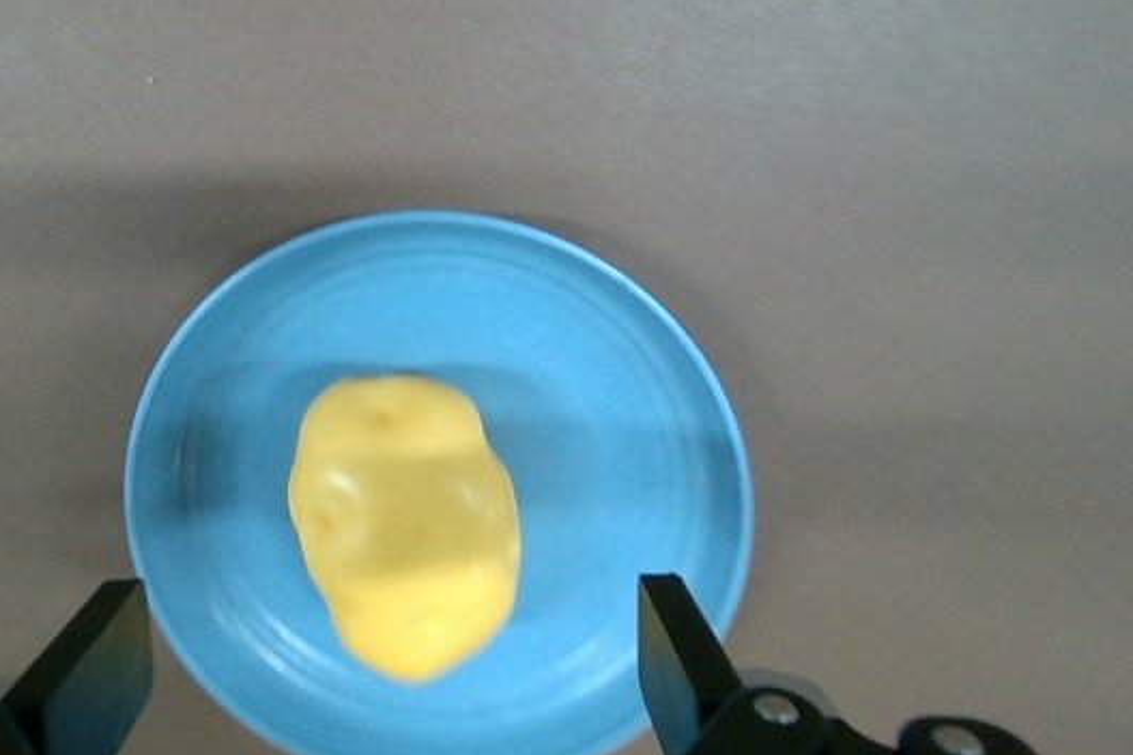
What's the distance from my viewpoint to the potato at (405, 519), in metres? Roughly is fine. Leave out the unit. 0.22
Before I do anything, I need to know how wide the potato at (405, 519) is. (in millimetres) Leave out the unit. 61
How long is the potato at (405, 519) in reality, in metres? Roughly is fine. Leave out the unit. 0.09
